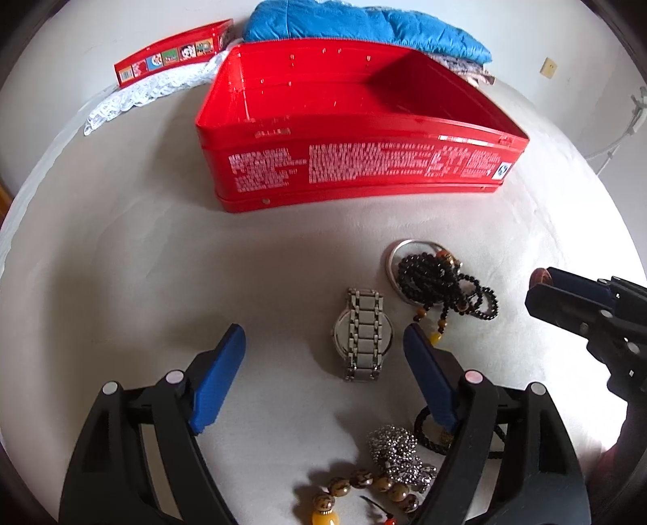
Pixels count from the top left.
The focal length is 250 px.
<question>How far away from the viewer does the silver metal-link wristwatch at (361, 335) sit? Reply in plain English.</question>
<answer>I'd say 5 inches.</answer>
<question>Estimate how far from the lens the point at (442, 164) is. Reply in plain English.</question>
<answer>Maybe 6 inches.</answer>
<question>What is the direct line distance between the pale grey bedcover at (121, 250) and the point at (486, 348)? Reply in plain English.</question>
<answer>It comes to 10 inches.</answer>
